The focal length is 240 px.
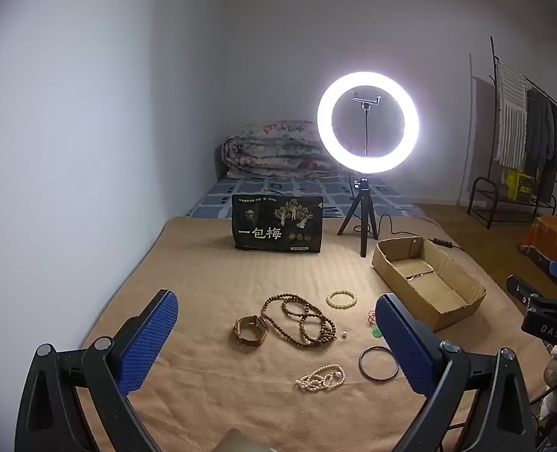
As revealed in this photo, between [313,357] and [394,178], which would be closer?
[313,357]

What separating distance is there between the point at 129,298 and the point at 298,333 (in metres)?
0.36

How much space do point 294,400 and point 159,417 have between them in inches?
7.71

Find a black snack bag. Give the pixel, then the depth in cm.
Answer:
(277, 223), 61.9 cm

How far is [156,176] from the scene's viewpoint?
0.67 metres

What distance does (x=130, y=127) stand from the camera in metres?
0.51

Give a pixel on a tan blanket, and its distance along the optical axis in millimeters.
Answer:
(203, 276), 532 millimeters

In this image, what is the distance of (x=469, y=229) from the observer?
1441mm

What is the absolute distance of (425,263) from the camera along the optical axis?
547mm

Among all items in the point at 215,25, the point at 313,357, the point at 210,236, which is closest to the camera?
the point at 313,357

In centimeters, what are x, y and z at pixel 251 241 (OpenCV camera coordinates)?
(-7.0, 4.0, 63.3)

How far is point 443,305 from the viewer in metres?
0.40

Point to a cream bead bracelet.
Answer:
(342, 298)

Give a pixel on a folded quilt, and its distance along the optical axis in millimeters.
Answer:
(273,147), 1303 millimeters

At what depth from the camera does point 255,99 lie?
1590mm

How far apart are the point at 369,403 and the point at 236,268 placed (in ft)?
1.35

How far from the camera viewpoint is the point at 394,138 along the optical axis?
1.740 feet

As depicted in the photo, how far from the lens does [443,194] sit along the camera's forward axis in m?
1.91

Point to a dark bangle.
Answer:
(379, 364)

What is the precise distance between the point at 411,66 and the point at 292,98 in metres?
1.07

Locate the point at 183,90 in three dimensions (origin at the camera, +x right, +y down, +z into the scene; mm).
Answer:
(-379, -548, 802)

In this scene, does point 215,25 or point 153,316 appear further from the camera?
point 215,25

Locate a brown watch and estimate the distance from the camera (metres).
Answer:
(250, 330), 0.393 metres
